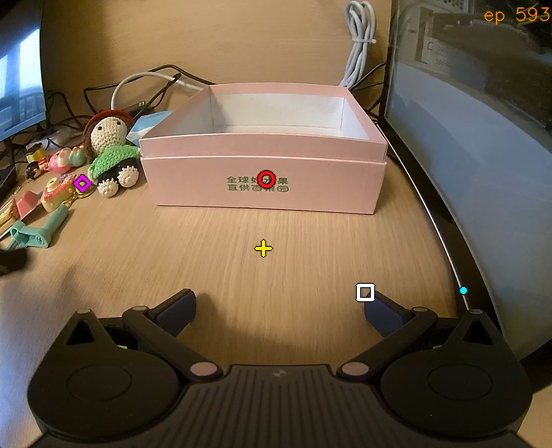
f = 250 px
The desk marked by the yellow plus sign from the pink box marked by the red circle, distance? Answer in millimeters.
54
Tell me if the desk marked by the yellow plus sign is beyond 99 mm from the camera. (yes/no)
Yes.
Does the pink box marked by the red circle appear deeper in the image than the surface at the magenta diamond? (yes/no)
No.
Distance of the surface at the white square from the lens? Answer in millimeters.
167
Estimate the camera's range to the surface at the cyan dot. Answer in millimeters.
134
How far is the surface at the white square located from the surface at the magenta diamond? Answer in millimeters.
320
